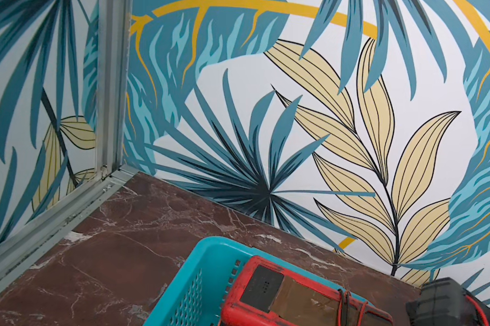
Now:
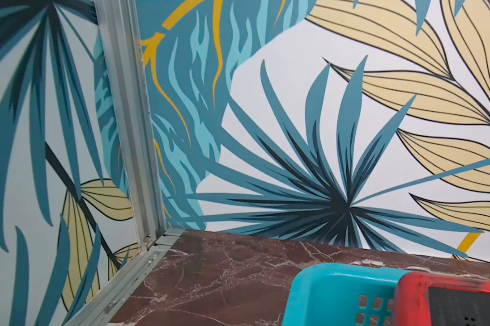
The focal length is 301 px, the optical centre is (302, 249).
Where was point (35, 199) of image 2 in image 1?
[28, 128]
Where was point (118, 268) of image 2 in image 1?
[75, 186]
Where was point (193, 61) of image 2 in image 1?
[171, 48]
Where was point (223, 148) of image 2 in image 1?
[182, 119]
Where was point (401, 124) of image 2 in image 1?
[316, 150]
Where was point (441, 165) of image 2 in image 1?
[338, 186]
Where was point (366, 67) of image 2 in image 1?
[300, 102]
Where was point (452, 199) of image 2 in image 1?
[341, 211]
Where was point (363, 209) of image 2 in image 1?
[279, 198]
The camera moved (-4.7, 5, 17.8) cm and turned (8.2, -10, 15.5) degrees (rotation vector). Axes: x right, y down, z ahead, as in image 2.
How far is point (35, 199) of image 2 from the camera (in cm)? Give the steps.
Match in image 1: (28, 128)
Lens distortion: small, but non-square pixels can throw off triangulation
Depth ≈ 29.8 cm
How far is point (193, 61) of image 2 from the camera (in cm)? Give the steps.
Match in image 1: (171, 48)
Lens distortion: small, but non-square pixels can throw off triangulation
Depth ≈ 39.8 cm
